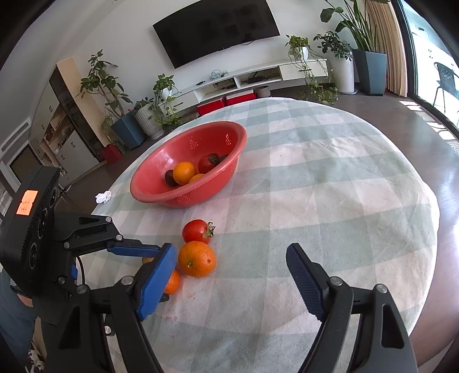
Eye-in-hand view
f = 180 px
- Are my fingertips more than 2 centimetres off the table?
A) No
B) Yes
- B
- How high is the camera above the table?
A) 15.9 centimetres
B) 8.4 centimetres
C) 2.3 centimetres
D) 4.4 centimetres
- A
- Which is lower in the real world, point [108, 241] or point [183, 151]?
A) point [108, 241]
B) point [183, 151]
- B
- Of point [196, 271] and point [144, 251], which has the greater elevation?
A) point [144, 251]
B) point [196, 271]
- A
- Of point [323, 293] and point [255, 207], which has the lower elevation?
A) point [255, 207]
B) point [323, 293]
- A
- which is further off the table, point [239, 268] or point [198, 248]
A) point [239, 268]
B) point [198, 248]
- B
